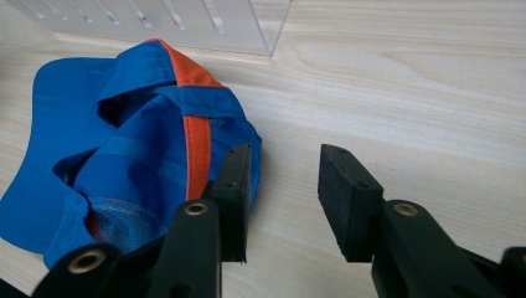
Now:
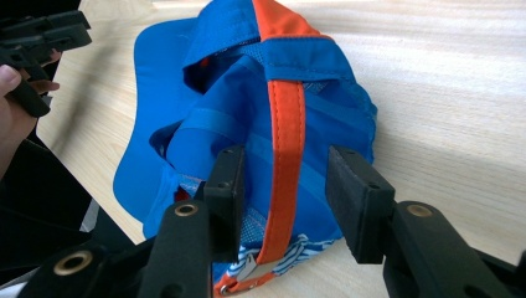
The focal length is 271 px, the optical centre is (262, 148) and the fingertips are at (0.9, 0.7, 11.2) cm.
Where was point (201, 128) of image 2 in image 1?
[119, 154]
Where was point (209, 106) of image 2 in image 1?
[126, 135]
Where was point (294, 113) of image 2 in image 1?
[203, 140]
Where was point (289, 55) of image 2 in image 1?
[199, 98]
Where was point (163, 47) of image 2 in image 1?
[74, 80]
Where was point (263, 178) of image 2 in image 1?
[175, 197]
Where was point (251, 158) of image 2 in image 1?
[164, 181]
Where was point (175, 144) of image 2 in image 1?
[89, 169]
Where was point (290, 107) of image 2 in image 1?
[200, 135]
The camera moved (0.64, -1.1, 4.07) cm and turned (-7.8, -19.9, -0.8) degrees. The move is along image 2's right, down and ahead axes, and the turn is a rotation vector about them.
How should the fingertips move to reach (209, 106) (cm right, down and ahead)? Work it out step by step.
Same point in image 1: (126, 135)
Lens distortion: small
Without the rotation = (126, 135) rotated by (7.8, 19.9, 0.8) degrees = (229, 99)
Disparity in x = 229 − 209 = 20 px
Pixels from centre = 229 − 262 = -33 px
Depth = (focal length × move right − pixels from centre × move ahead) ÷ disparity = (271 × 0.64 − (-33) × 4.07) ÷ 20 = (173.44 − (-134.31)) ÷ 20 = 307.75 ÷ 20 = 15.4 cm
Right of the camera = (x − centre x) × depth ÷ focal length = (209 − 262) × 15.4 ÷ 271 = -3.0 cm
Down from the camera = (y − centre y) × depth ÷ focal length = (106 − 148) × 15.4 ÷ 271 = -2.4 cm
From the fingertips = (right, down, depth) − fingertips = (-3.0, -2.4, 15.4) − (0.9, 0.7, 11.2) = (-3.9, -3.1, 4.2) cm
Would the fingertips close on that exact spot? no
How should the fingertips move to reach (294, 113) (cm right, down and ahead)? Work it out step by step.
Same point in image 1: (203, 140)
Lens distortion: small, but the point shifts too little to triangulate reliably
Estimated depth ≈ 9.0 cm
Right of the camera = (x − centre x) × depth ÷ focal length = (294 − 262) × 9.0 ÷ 271 = 1.1 cm
Down from the camera = (y − centre y) × depth ÷ focal length = (113 − 148) × 9.0 ÷ 271 = -1.2 cm
From the fingertips = (right, down, depth) − fingertips = (1.1, -1.2, 9.0) − (0.9, 0.7, 11.2) = (0.2, -1.9, -2.2) cm
Would the fingertips close on that exact spot? no
